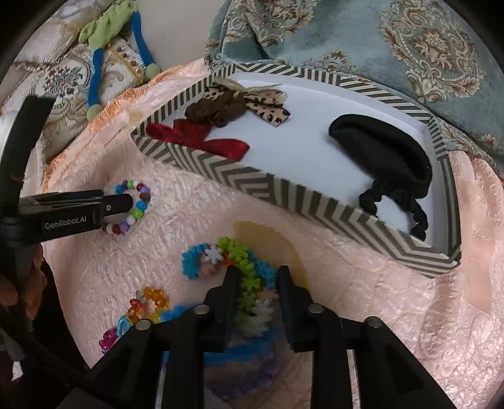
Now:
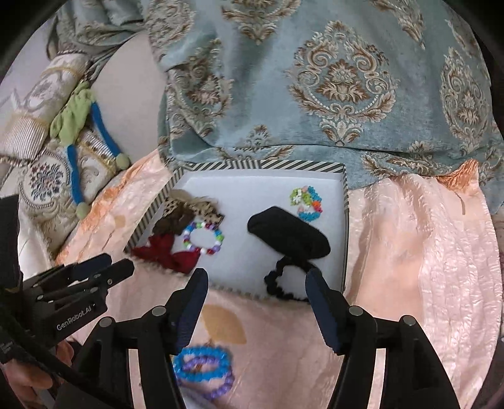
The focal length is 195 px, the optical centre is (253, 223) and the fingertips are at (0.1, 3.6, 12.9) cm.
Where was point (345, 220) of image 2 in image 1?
[442, 166]
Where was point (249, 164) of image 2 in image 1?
[324, 77]
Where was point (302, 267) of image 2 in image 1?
[402, 204]
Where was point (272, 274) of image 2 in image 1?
[369, 194]
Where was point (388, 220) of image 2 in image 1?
[468, 191]
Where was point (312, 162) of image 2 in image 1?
[399, 99]
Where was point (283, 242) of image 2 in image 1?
[383, 158]
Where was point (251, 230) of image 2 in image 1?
[335, 134]
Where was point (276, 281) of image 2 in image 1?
[376, 205]
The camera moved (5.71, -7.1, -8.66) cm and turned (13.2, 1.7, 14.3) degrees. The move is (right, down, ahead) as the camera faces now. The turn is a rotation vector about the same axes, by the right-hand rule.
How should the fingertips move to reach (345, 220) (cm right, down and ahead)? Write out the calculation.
Match in image 1: (442, 166)
Lens distortion: too large to triangulate
Estimated depth ≈ 23.1 cm
Right of the camera ≈ 11.8 cm
Down from the camera ≈ -0.3 cm
Offset = (right, down, depth) − fingertips = (11.8, -0.3, 23.1) − (0.1, 3.6, 12.9) = (11.7, -3.9, 10.2) cm
Between the fingers? no
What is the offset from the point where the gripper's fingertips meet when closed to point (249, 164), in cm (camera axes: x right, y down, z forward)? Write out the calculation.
Match in image 1: (324, 77)
Lens distortion: too large to triangulate
Estimated depth ≈ 34.7 cm
Right of the camera ≈ -0.9 cm
Down from the camera ≈ -10.8 cm
Offset = (right, down, depth) − fingertips = (-0.9, -10.8, 34.7) − (0.1, 3.6, 12.9) = (-1.0, -14.4, 21.8) cm
Between the fingers? no
